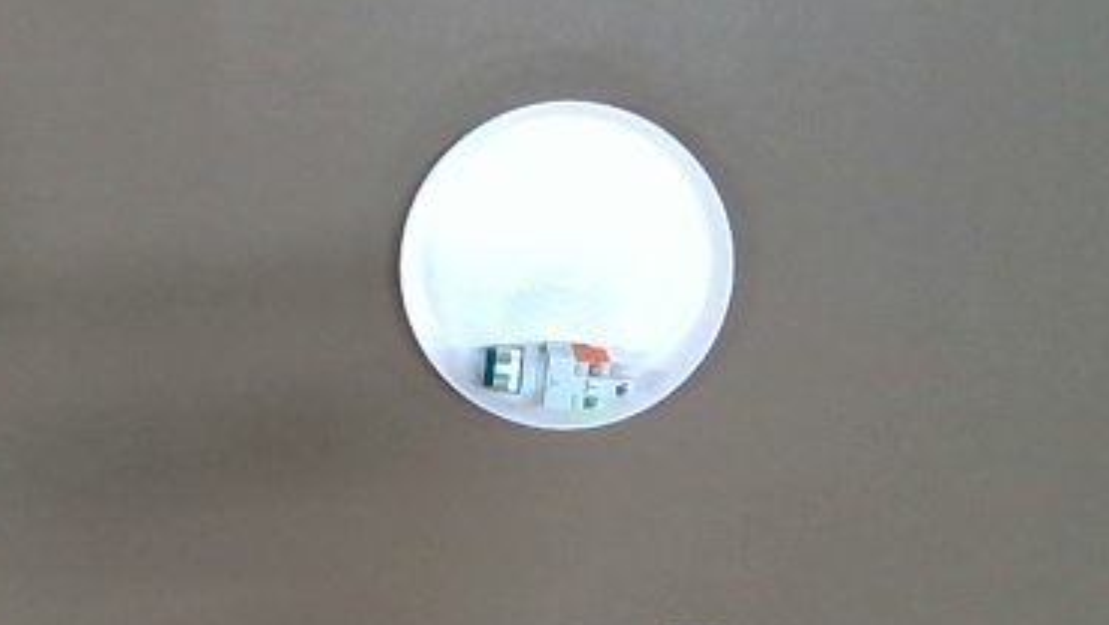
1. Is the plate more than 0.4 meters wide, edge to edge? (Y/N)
N
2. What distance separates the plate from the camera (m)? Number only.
0.656
